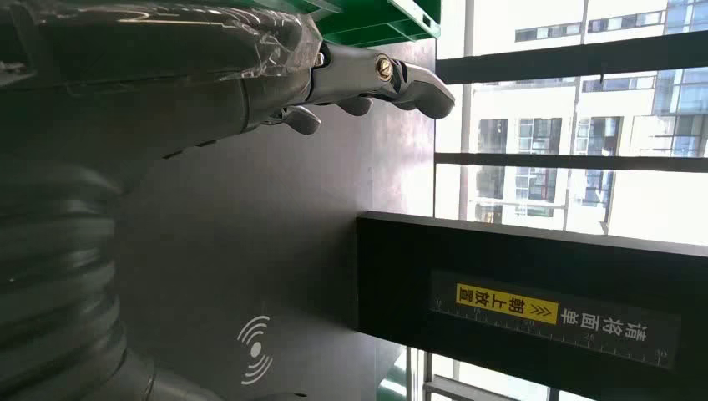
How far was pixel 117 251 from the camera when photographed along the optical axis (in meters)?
0.188

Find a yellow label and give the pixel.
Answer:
[508,303]
